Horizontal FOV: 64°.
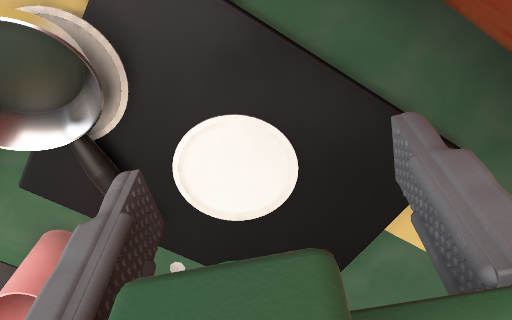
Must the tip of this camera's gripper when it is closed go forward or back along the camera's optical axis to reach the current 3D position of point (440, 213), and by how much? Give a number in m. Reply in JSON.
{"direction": "back", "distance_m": 0.056}

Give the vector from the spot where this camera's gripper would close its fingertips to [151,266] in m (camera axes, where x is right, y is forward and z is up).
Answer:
(-0.042, -0.015, -0.032)

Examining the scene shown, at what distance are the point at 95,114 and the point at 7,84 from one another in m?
0.066

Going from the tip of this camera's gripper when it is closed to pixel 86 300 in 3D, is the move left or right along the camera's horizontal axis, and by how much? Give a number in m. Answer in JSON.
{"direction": "left", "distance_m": 0.048}

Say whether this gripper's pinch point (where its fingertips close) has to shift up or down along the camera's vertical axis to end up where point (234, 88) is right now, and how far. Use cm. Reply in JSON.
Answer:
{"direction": "up", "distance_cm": 6.1}

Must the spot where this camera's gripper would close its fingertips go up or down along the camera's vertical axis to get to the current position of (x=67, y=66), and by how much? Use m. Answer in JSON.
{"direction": "up", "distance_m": 0.073}

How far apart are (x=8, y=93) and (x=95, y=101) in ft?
0.219

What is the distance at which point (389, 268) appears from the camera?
17.23 inches

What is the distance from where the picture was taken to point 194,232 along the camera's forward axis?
0.396 meters

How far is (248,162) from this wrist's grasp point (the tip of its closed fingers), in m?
0.196

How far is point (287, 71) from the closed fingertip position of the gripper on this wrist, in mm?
172

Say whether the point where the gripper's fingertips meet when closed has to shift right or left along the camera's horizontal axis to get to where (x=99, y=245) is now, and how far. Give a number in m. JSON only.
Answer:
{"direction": "left", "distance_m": 0.051}

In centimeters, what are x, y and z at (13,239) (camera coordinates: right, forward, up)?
(-24.6, 41.2, -8.1)

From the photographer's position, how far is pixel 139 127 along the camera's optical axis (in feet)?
1.104

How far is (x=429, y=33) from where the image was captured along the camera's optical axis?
0.308 m

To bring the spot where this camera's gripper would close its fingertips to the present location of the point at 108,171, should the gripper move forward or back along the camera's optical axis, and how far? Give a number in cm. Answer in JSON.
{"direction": "forward", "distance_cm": 17.4}

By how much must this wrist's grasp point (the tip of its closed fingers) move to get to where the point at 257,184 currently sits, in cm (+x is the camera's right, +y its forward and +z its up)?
(-0.4, 20.8, -1.7)

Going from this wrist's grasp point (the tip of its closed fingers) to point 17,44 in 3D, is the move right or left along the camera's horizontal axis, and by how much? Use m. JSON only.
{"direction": "left", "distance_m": 0.167}

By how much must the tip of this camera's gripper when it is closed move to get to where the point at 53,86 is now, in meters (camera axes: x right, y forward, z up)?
(-0.157, 0.147, 0.060)

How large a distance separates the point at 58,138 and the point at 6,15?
10.2 centimetres
